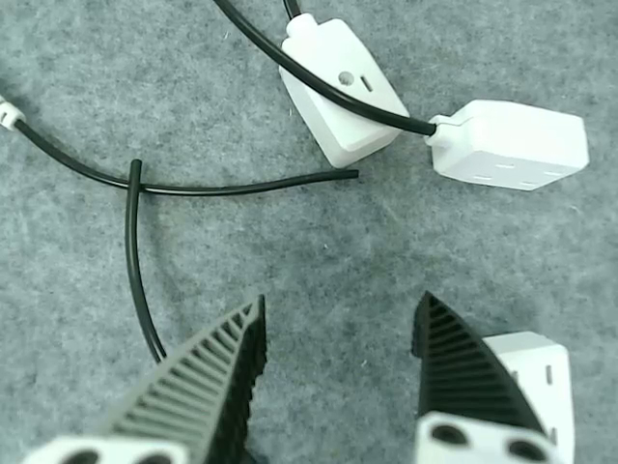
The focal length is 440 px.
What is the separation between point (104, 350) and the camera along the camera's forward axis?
0.471 feet

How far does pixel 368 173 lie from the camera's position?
0.161 meters

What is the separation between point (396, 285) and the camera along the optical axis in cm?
15.8

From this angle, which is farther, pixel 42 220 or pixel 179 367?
pixel 42 220

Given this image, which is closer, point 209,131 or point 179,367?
point 179,367

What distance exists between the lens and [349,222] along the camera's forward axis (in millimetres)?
158

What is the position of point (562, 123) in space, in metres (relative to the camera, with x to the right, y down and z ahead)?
(0.086, -0.034, 0.144)

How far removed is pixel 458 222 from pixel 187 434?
123 millimetres

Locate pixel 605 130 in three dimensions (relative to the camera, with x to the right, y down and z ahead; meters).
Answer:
(0.123, -0.039, 0.176)

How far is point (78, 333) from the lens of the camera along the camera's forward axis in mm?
143

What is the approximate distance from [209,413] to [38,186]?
4.26 inches

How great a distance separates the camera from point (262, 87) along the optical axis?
0.526ft

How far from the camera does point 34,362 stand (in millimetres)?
141

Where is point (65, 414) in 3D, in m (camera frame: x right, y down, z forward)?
(-0.074, 0.059, 0.140)

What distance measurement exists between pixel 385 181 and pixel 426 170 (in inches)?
0.64

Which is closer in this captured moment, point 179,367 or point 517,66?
point 179,367

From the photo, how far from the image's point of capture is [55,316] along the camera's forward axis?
14.3 centimetres

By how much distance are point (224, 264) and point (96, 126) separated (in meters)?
0.065

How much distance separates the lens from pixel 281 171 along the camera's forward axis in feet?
0.517

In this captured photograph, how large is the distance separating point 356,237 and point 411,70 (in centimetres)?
6.8

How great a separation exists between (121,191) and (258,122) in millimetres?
53
